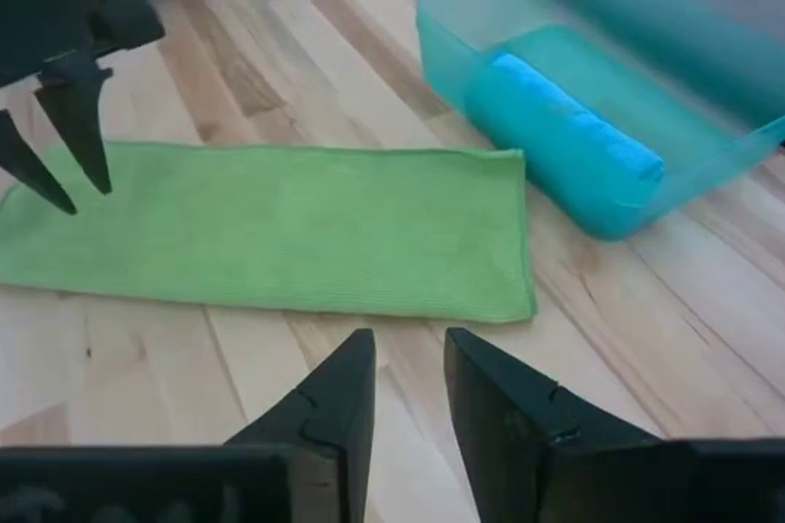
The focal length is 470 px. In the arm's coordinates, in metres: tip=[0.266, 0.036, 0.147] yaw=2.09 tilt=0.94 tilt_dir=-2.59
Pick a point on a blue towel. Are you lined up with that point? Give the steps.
Blue towel: pixel (558, 116)
Where the gripper would land if lowered straight down: (397, 473)
Gap right in the image ≈ 0.121 m
Gap up in the image ≈ 0.228 m
Image right, in the arm's axes = (cos(yaw), sin(yaw)) = (cos(2.09), sin(2.09)) = (-0.496, 0.868)
Image up, in the arm's axes = (-sin(yaw), cos(yaw)) = (-0.868, -0.496)
Move = gap right · image right + gap up · image up = 0.121 · (-0.496, 0.868) + 0.228 · (-0.868, -0.496) = (-0.258, -0.008) m
New position = tip + move = (0.266, 0.036) + (-0.258, -0.008) = (0.008, 0.028) m
Distance to move = √((-0.258)² + (-0.008)²) = 0.258 m
Lined up (within 0.02 m)? 0.258 ≥ 0.02, so no
